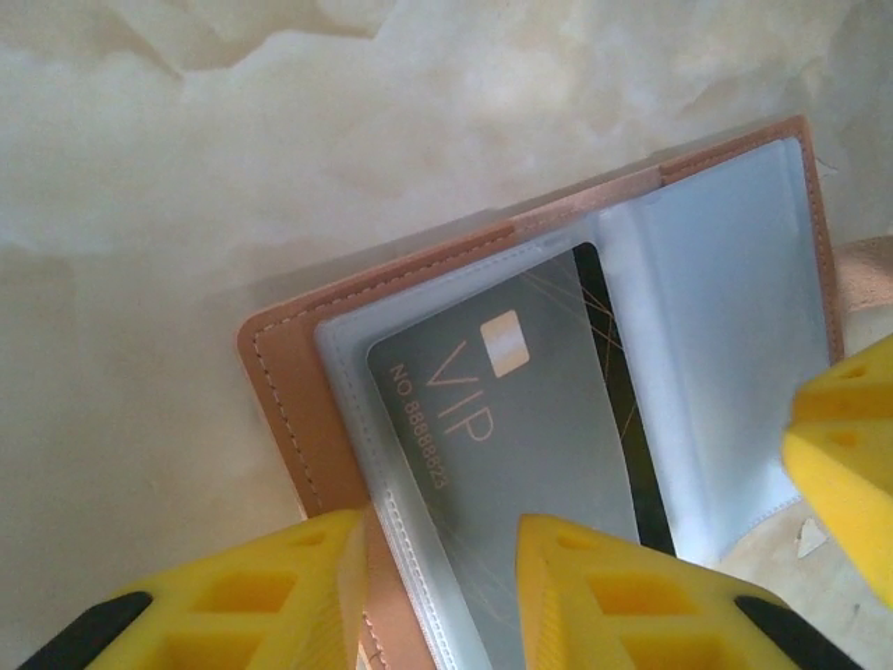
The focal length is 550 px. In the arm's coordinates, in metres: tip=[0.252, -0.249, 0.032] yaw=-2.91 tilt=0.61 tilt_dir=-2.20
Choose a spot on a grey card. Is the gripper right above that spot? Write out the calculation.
Grey card: pixel (516, 419)
Going straight down, the gripper lands at: (421, 523)
Offset right in the image ≈ 0.019 m
Offset up in the image ≈ 0.017 m
Image right, in the arm's axes = (cos(yaw), sin(yaw)) = (cos(-2.91), sin(-2.91)) = (-0.973, -0.230)
Image up, in the arm's axes = (-sin(yaw), cos(yaw)) = (0.230, -0.973)
Move = offset right * image right + offset up * image up = 0.019 * (-0.973, -0.230) + 0.017 * (0.230, -0.973) = (-0.015, -0.021) m
Goal = tip + move = (0.252, -0.249) + (-0.015, -0.021) = (0.237, -0.270) m
Length of the move = sqrt((-0.015)^2 + (-0.021)^2) = 0.026 m
Lined up (within 0.02 m)? 0.026 >= 0.02, so no
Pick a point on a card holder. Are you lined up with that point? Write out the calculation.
Card holder: pixel (286, 406)
Going straight down, the gripper lands at: (421, 523)
Offset right in the image ≈ -0.023 m
Offset up in the image ≈ 0.023 m
Image right, in the arm's axes = (cos(yaw), sin(yaw)) = (cos(-2.91), sin(-2.91)) = (-0.973, -0.230)
Image up, in the arm's axes = (-sin(yaw), cos(yaw)) = (0.230, -0.973)
Move = offset right * image right + offset up * image up = -0.023 * (-0.973, -0.230) + 0.023 * (0.230, -0.973) = (0.028, -0.017) m
Goal = tip + move = (0.252, -0.249) + (0.028, -0.017) = (0.280, -0.266) m
Length of the move = sqrt(0.028^2 + (-0.017)^2) = 0.033 m
Lined up (within 0.02 m)? 0.033 >= 0.02, so no
